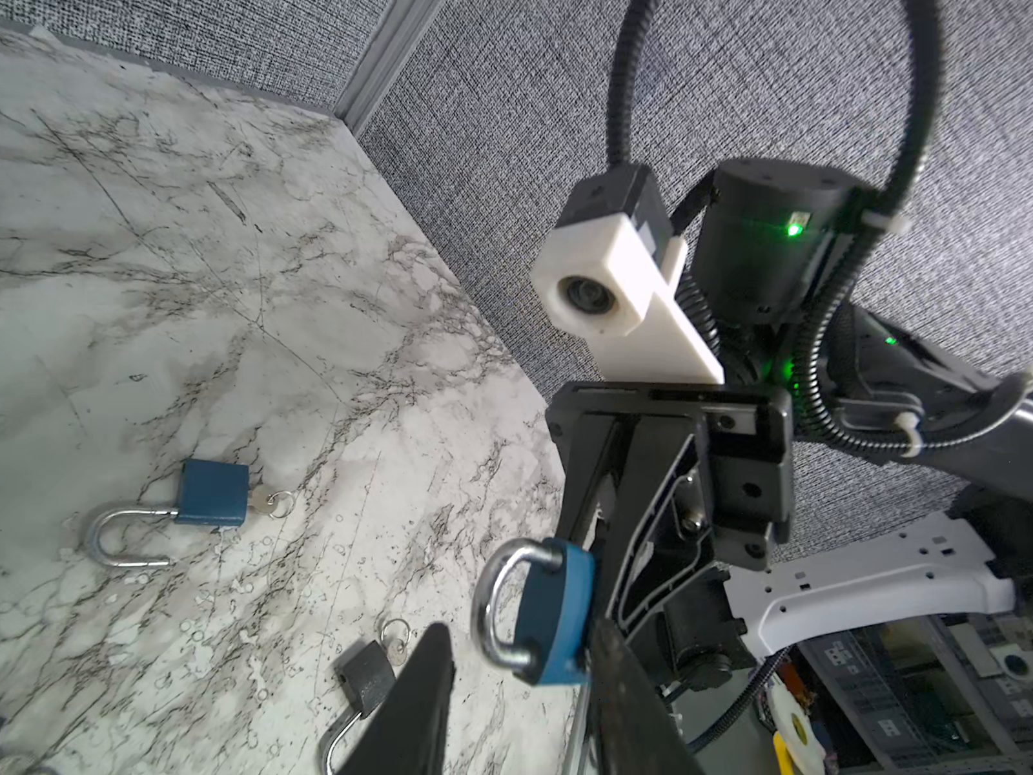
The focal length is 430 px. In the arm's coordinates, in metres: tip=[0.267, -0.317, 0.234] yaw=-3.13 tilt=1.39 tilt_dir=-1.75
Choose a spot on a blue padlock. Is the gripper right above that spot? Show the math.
Blue padlock: at (554, 611)
Going straight down, the gripper lands: below the image
Gap right in the image ≈ 0.027 m
Gap up in the image ≈ 0.020 m
Image right, in the arm's axes = (cos(yaw), sin(yaw)) = (cos(-3.13), sin(-3.13)) = (-1.000, -0.012)
Image up, in the arm's axes = (-sin(yaw), cos(yaw)) = (0.012, -1.000)
Move = gap right × image right + gap up × image up = 0.027 × (-1.000, -0.012) + 0.020 × (0.012, -1.000) = (-0.027, -0.020) m
New position = tip + move = (0.267, -0.317) + (-0.027, -0.020) = (0.240, -0.337) m
Distance to move = √((-0.027)² + (-0.020)²) = 0.034 m
Lined up (within 0.02 m)? 0.034 ≥ 0.02, so no
